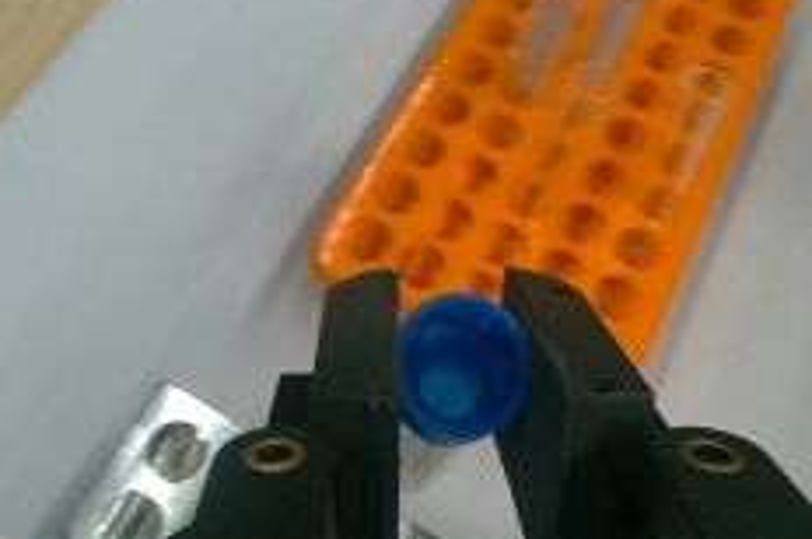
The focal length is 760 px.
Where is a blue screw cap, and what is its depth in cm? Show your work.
Position in the image: (463, 344)
Endpoints: (463, 295), (463, 442)
Size in pixels = 442 - 295 = 147 px
True size ~ 1.8 cm
Depth = focal length * true size / size in pixels = 760 * 1.8 / 147 = 9.3 cm
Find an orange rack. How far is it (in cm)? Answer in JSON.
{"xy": [425, 222], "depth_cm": 28.8}
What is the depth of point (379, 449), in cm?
7.8
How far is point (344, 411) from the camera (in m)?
0.077
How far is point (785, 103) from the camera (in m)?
0.365
